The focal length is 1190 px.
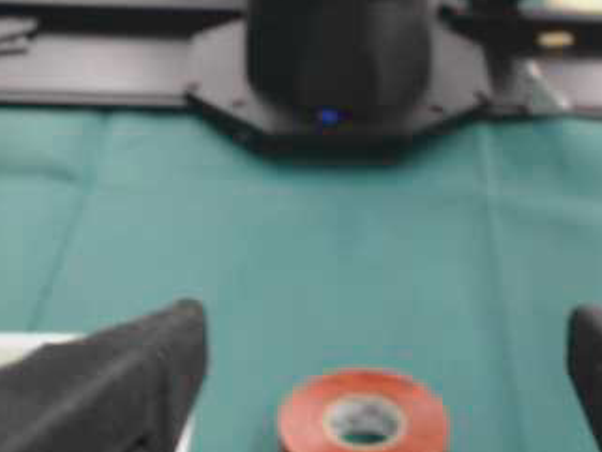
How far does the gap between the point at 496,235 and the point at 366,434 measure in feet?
0.643

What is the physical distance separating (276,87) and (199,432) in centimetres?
31.4

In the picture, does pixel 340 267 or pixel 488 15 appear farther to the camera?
pixel 488 15

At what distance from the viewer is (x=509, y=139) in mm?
787

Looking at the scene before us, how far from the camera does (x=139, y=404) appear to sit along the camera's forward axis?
13.7 centimetres

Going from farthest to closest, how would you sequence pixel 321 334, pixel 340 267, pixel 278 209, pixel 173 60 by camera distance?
pixel 173 60 > pixel 278 209 > pixel 340 267 > pixel 321 334

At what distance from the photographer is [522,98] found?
32.64 inches

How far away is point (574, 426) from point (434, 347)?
84 mm

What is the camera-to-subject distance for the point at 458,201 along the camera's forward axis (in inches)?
28.22

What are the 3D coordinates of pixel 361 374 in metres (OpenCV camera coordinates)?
(0.028, 0.068, 0.545)

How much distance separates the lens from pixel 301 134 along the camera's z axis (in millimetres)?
753

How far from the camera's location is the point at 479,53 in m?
0.856

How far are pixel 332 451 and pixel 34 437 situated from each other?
402 mm

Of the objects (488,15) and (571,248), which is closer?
(571,248)

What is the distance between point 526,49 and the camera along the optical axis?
2.979ft

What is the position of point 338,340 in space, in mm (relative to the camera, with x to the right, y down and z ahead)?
(19, 57, 596)

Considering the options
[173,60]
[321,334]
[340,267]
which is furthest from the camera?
[173,60]

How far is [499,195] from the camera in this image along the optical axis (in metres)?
0.723

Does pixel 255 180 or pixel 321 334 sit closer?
pixel 321 334

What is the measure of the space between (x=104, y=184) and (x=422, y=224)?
19.4cm

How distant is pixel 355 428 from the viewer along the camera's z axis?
1.731ft

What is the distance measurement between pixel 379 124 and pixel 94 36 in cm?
27.0

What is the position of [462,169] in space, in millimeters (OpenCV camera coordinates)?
(102, -36, 750)
